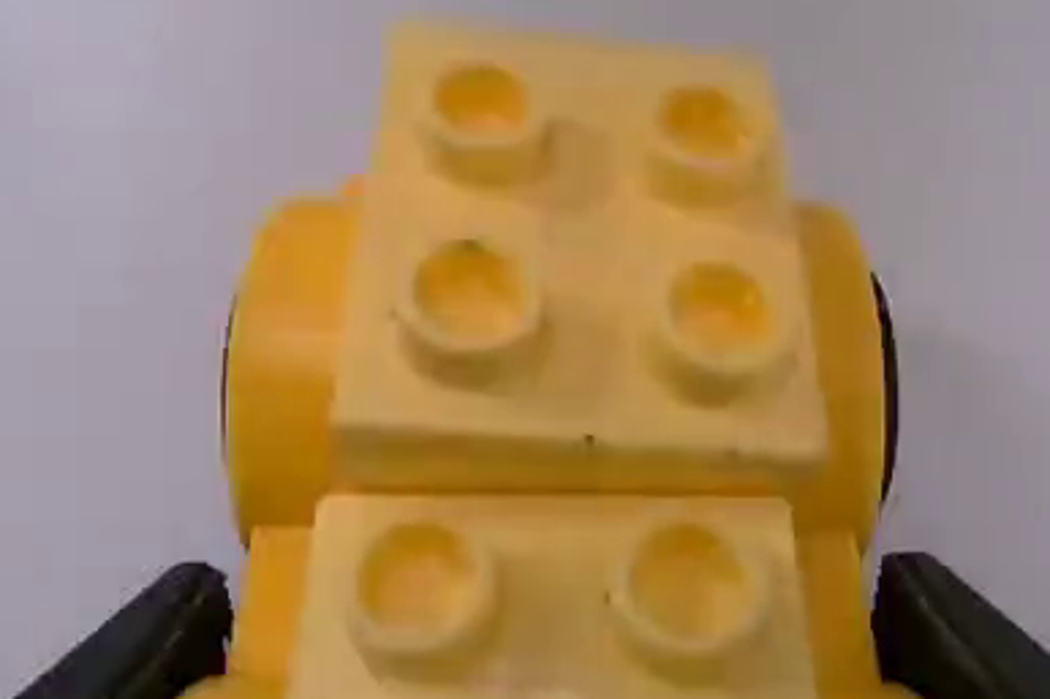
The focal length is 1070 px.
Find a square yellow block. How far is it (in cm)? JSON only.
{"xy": [539, 681], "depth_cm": 6.3}
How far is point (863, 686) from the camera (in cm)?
7.4
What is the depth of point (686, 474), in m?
0.070
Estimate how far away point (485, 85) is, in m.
0.083
